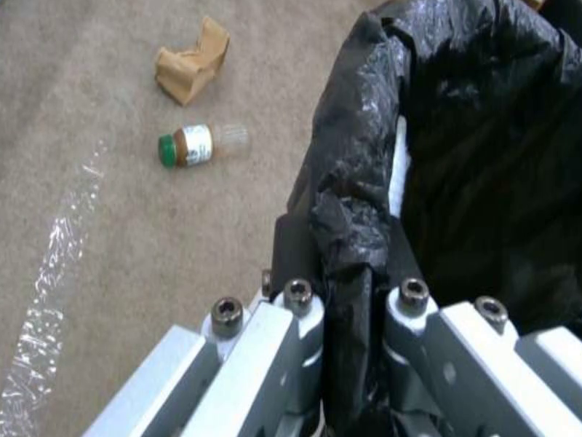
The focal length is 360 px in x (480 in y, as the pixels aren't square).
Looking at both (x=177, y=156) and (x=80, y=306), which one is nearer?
(x=80, y=306)

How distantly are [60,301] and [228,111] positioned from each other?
1.394 feet

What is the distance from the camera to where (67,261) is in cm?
51.7

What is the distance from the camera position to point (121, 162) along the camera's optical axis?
0.621m

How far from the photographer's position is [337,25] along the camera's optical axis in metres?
1.141

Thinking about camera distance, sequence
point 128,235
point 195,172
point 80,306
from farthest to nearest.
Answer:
1. point 195,172
2. point 128,235
3. point 80,306

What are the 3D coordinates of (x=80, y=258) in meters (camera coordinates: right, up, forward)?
(-0.308, -0.044, 0.526)

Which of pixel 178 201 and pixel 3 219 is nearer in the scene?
pixel 3 219

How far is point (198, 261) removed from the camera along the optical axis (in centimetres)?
59.5

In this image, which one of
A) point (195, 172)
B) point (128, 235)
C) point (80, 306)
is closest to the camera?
point (80, 306)

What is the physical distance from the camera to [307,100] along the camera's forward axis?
2.965 feet

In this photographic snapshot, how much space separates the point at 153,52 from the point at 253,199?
33.8 centimetres

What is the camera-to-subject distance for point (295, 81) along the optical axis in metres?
0.920

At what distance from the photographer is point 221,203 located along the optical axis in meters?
0.665

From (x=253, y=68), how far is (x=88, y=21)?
358 mm

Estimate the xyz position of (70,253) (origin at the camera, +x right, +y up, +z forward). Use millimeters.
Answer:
(-322, -38, 525)

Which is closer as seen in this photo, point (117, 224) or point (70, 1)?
point (117, 224)

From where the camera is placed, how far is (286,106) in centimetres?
86.1

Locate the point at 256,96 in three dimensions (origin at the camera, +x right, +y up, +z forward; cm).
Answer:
(-8.0, 21.6, 83.4)

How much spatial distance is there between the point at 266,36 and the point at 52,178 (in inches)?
23.74

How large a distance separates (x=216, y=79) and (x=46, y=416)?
1.887 feet

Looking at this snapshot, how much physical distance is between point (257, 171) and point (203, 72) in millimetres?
183

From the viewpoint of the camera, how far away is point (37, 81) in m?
0.629
